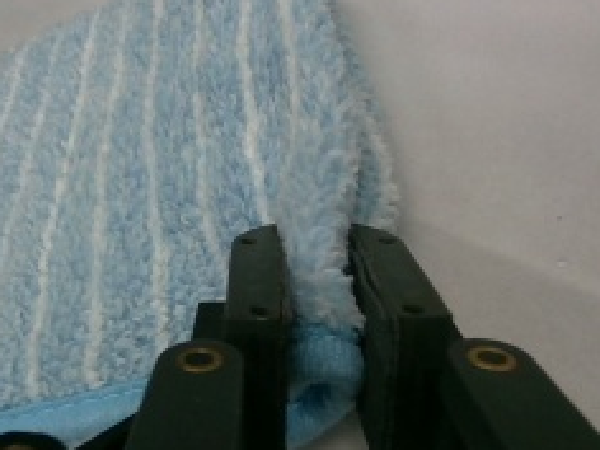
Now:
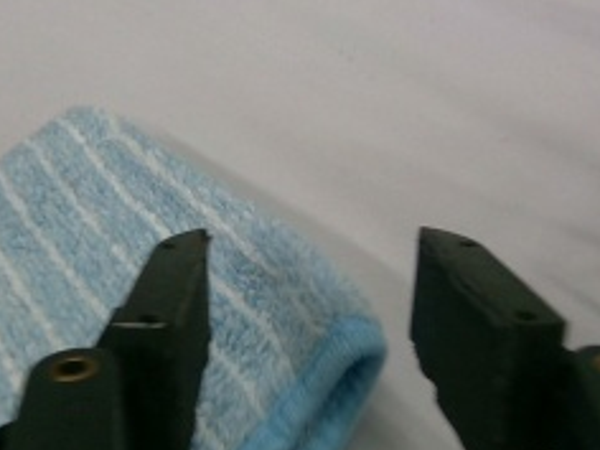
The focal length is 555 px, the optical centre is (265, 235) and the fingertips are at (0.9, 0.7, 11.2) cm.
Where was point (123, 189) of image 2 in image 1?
[246, 24]
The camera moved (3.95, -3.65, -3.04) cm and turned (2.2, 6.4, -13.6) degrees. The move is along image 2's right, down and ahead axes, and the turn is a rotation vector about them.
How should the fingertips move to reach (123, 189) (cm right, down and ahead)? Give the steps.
Match in image 1: (246, 24)
Lens distortion: small
Corrected for the turn = (246, 24) rotated by (-2.2, -6.4, 13.6) degrees = (232, 41)
Shift in y = 41 - 189 = -148 px
Pixels from centre = 41 - 235 = -194 px
Depth = (focal length * move down - pixels from centre * move ahead) / shift = (555 * (-3.65) - (-194) * (-3.04)) / (-148) = (-2025.75 - 589.76) / (-148) = -2615.51 / (-148) = 17.7 cm
Right of the camera = (x - centre x) * depth / focal length = (123 - 265) * 17.7 / 555 = -4.5 cm
Down from the camera = (y - centre y) * depth / focal length = (189 - 235) * 17.7 / 555 = -1.5 cm
From the fingertips = (right, down, depth) - fingertips = (-4.5, -1.5, 17.7) - (0.9, 0.7, 11.2) = (-5.4, -2.2, 6.5) cm
Between the fingers? no
